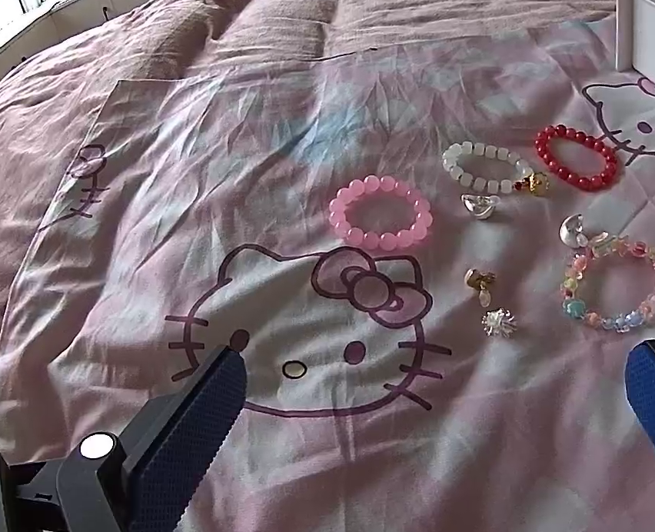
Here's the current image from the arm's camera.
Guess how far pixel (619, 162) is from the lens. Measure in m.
0.321 m.

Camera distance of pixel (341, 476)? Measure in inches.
8.8 in.

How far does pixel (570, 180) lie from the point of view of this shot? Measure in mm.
328 mm.

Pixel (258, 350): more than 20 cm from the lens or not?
Yes.

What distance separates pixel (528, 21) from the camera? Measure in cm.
48.6 cm.

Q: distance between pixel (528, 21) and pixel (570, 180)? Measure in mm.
289 mm.

